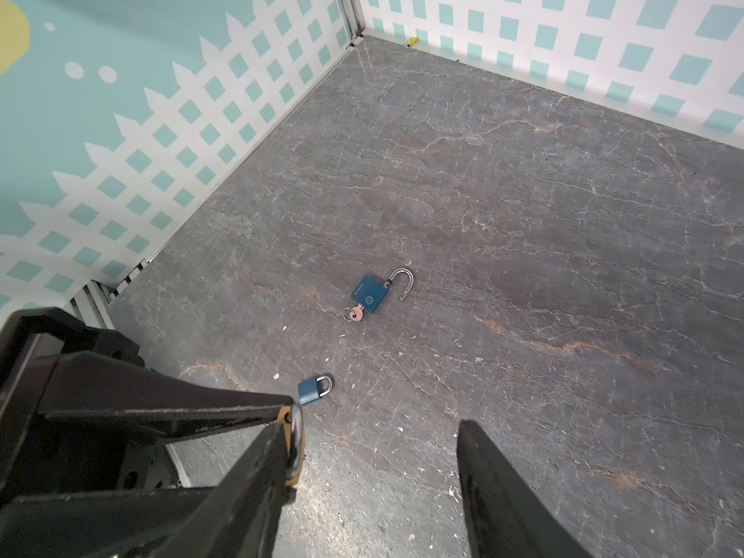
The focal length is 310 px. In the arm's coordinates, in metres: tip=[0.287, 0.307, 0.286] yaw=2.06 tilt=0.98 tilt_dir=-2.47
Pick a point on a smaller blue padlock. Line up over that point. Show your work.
Smaller blue padlock: at (313, 389)
Going straight down, the gripper lands at: (436, 444)
Error right in the image ≈ -0.141 m
Error up in the image ≈ 0.057 m
Image right, in the arm's axes = (cos(yaw), sin(yaw)) = (cos(2.06), sin(2.06)) = (-0.470, 0.883)
Image up, in the arm's axes = (-sin(yaw), cos(yaw)) = (-0.883, -0.470)
Move = error right * image right + error up * image up = -0.141 * (-0.470, 0.883) + 0.057 * (-0.883, -0.470) = (0.016, -0.151) m
New position = tip + move = (0.287, 0.307) + (0.016, -0.151) = (0.303, 0.156) m
Distance to move = sqrt(0.016^2 + (-0.151)^2) = 0.152 m
Lined up before the move (within 0.02 m)? 0.152 >= 0.02, so no
